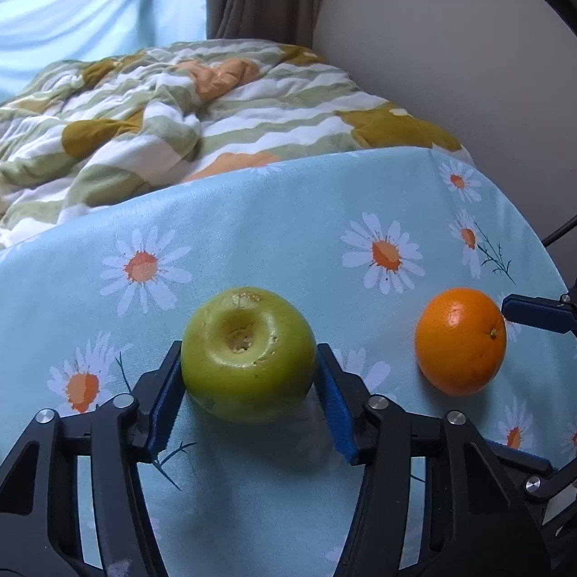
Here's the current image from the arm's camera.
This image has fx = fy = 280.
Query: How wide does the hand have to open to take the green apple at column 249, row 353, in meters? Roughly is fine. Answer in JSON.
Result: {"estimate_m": 0.05}
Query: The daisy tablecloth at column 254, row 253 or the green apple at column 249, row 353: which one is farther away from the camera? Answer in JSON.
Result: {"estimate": "daisy tablecloth"}
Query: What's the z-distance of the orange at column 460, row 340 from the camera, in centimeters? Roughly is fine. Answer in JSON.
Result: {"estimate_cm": 10}
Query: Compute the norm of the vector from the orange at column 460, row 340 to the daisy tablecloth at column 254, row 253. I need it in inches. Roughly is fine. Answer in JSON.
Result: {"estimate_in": 5}
